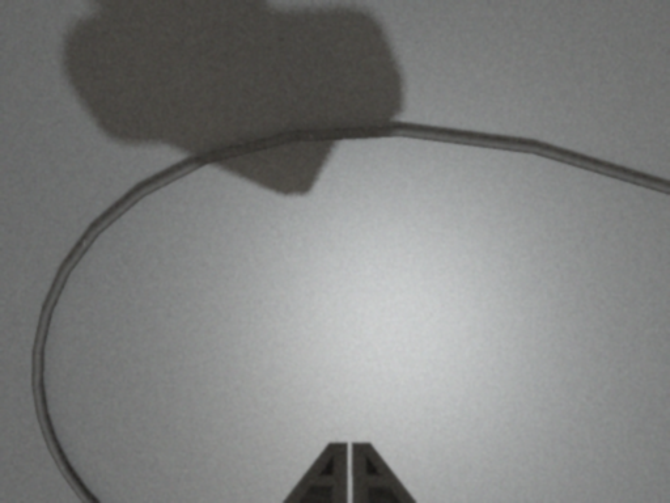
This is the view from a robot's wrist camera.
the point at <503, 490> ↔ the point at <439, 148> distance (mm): 166
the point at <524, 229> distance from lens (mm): 226
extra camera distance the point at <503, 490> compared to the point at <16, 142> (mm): 52
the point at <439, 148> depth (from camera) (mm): 216
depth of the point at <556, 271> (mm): 232
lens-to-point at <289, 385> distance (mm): 244
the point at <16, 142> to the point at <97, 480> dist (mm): 155
